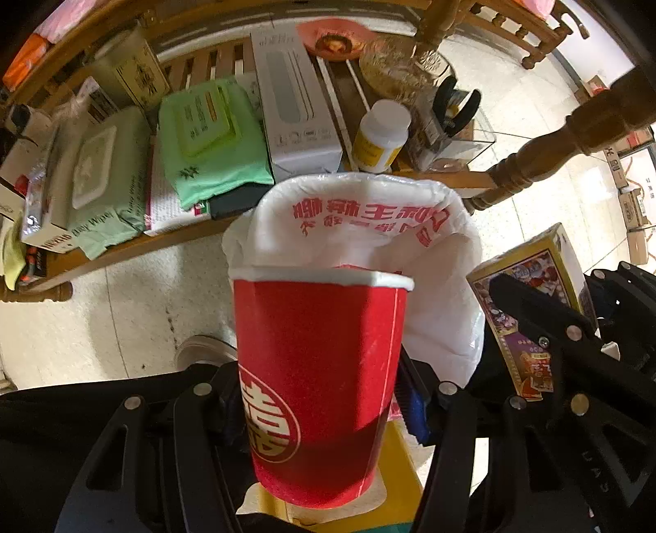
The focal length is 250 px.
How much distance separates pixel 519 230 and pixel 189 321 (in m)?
0.781

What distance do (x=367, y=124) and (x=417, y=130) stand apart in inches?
3.12

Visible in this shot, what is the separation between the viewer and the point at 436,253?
281 mm

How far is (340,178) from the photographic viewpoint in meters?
0.221

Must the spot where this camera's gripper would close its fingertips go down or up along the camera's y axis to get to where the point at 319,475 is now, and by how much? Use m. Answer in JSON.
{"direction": "down", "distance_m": 0.029}

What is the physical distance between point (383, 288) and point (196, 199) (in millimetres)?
216

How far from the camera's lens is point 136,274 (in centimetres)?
40.5

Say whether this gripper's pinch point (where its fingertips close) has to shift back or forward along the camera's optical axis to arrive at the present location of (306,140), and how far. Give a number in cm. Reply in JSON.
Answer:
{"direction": "forward", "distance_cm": 7.3}

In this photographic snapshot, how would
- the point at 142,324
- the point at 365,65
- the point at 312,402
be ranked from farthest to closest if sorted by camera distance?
the point at 142,324
the point at 365,65
the point at 312,402

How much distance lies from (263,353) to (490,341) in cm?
36.1

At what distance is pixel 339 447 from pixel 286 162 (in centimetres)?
21.2

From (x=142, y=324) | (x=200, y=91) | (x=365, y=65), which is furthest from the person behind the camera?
(x=142, y=324)

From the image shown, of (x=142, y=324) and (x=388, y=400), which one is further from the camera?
(x=142, y=324)

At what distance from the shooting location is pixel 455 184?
0.955ft

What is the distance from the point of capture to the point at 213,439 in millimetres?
59

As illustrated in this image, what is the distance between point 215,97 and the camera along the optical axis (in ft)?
0.655

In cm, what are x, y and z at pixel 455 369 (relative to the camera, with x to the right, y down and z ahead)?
(13.5, 9.7, 22.4)

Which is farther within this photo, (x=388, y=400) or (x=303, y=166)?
(x=303, y=166)

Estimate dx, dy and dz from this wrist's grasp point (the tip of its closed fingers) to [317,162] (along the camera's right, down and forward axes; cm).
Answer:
(-0.7, -14.1, 8.9)

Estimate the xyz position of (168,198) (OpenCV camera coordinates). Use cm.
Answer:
(-17.5, -8.7, 23.3)

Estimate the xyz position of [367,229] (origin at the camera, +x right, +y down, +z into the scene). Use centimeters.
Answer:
(5.3, -6.0, 31.3)

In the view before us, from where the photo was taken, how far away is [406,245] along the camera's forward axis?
0.332m

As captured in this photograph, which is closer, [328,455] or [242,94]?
[328,455]

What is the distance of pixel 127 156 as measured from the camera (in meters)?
0.193

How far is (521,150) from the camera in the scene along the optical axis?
23.2 centimetres

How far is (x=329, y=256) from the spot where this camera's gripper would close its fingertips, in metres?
0.248

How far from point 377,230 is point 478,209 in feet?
0.730
